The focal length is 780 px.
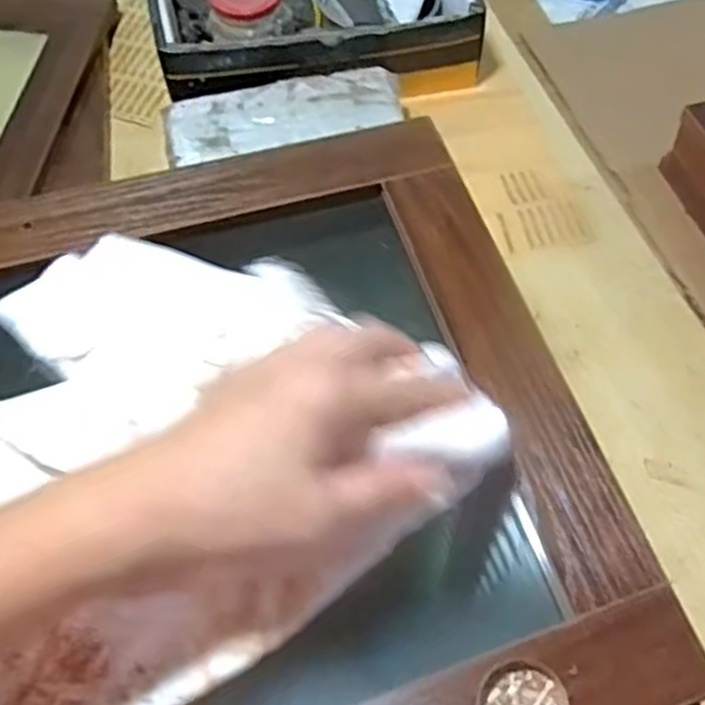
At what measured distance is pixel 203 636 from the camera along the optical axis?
1.049 feet

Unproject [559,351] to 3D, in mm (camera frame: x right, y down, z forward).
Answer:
(172, -1, 634)

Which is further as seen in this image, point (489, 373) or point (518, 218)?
point (518, 218)

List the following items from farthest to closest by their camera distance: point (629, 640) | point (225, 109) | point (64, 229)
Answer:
point (225, 109), point (64, 229), point (629, 640)

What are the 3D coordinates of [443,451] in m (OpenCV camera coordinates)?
(0.038, 0.040, 0.319)

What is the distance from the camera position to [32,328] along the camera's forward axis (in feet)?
1.350

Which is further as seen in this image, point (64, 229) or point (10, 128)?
point (10, 128)

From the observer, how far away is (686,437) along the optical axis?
597 millimetres

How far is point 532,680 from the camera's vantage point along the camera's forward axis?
31.6 centimetres

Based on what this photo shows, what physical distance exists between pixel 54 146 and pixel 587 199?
49.4 cm

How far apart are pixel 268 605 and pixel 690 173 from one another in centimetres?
55.8

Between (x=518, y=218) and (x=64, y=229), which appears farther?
(x=518, y=218)

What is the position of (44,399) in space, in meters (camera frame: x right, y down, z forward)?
(-0.138, 0.021, 0.375)

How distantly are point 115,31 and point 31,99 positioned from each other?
5.53 inches

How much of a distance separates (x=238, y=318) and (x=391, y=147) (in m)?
0.157

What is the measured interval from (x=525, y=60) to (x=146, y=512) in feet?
2.343

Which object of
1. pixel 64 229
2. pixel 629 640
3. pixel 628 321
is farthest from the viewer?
pixel 628 321

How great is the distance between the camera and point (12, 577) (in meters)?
0.259

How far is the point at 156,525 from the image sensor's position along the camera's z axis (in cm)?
27.1

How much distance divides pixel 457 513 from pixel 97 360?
0.275 meters

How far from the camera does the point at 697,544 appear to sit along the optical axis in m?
0.564

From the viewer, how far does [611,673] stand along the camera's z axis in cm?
30.2

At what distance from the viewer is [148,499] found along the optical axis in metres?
0.272
